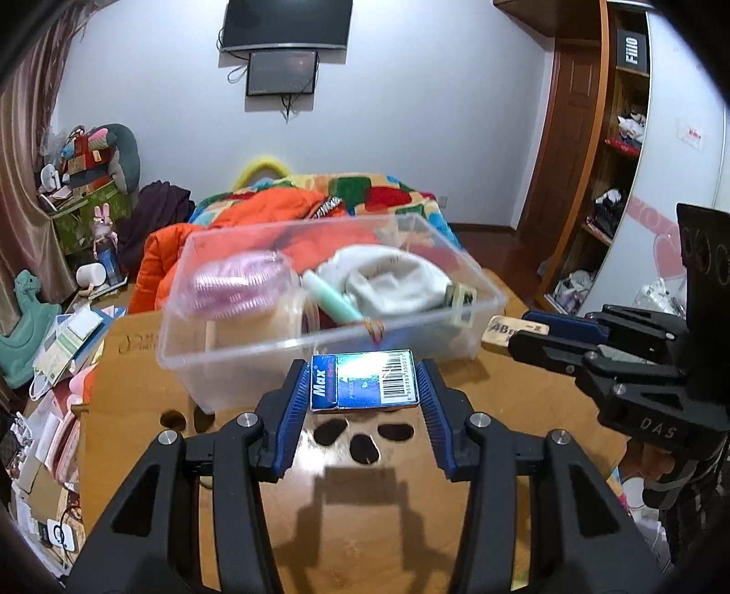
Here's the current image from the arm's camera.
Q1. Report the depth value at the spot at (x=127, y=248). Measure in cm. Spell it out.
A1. Sixty-nine centimetres.

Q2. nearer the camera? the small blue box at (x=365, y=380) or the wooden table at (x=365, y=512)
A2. The small blue box.

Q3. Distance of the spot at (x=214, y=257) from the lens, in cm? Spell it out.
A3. Twenty-six centimetres.

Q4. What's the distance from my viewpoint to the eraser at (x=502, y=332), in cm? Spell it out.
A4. Fifteen centimetres.

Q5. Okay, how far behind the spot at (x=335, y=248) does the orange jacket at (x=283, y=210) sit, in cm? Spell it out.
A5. Ten centimetres.

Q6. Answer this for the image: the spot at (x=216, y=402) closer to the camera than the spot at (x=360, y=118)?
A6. Yes.

